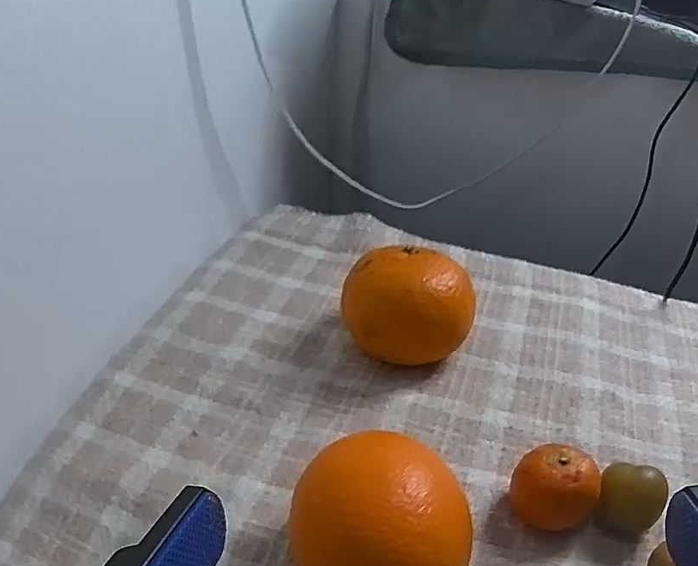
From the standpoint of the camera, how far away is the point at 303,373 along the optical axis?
0.277 meters

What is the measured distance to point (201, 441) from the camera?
23.7 centimetres

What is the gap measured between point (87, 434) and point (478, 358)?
0.216 meters

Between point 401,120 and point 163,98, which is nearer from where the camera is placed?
point 163,98

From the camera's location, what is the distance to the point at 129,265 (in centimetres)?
29.1

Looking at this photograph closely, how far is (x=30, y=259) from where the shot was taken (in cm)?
21.8

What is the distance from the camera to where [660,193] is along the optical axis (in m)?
0.433

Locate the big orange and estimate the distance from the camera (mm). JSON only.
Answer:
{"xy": [381, 527], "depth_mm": 141}

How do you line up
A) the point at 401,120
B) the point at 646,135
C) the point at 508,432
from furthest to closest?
the point at 401,120 → the point at 646,135 → the point at 508,432

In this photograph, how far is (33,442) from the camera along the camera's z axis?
0.228 meters

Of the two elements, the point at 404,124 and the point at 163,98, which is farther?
the point at 404,124

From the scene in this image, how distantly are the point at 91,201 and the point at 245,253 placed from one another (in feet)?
0.452

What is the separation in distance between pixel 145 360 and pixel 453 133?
0.351 meters

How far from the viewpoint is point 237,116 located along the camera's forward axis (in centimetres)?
36.8

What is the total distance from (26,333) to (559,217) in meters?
0.457

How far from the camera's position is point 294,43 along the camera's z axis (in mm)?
414

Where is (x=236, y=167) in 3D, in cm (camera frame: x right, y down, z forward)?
(-8.6, -8.7, 38.4)

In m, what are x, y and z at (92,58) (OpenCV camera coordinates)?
(-0.131, -0.112, 0.223)
